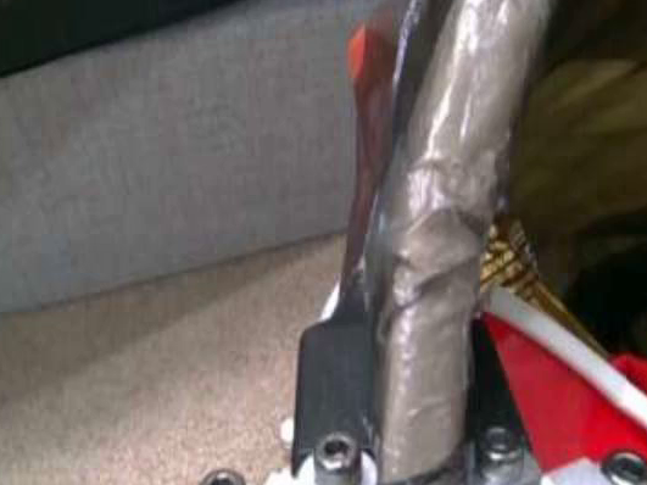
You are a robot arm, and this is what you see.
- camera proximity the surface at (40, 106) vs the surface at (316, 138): surface at (40, 106)
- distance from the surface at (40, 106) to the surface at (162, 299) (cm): 16.4
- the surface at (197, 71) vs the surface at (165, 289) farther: surface at (165, 289)
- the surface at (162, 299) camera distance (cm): 54.3
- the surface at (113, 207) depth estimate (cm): 50.1
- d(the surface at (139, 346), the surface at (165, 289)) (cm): 5.1
